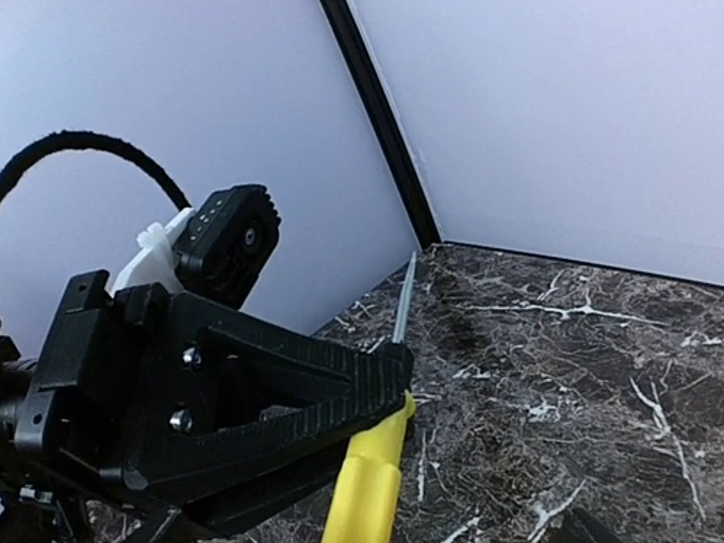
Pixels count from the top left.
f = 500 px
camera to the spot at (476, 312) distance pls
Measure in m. 0.63 meters
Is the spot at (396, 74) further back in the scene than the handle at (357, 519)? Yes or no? Yes
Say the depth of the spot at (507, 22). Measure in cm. 54 centimeters
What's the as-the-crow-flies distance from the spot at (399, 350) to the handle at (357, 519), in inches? 2 inches
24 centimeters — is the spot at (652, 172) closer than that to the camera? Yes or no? No
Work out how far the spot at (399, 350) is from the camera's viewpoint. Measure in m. 0.16 meters
